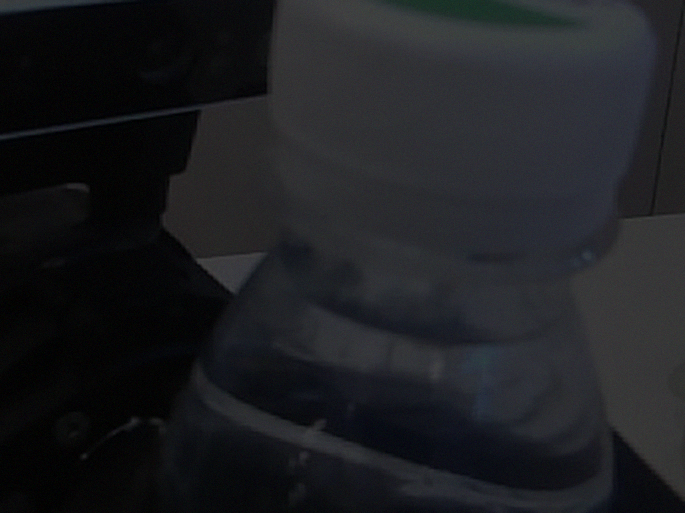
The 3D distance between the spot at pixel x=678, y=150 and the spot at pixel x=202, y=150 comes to 762 millimeters.
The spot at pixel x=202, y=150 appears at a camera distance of 1455 millimeters.
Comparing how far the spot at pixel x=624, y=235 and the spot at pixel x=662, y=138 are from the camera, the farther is the spot at pixel x=662, y=138.
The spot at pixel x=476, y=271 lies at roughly 86 millimeters from the camera.
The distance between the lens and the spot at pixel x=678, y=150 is 1571 millimeters.
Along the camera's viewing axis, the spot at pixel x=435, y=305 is 88 millimeters out.
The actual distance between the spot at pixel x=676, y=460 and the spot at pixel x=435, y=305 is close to 568 millimeters.
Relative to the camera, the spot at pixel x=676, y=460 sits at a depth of 605 millimeters.
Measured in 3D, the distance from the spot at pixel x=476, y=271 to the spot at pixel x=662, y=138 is 1570 millimeters.
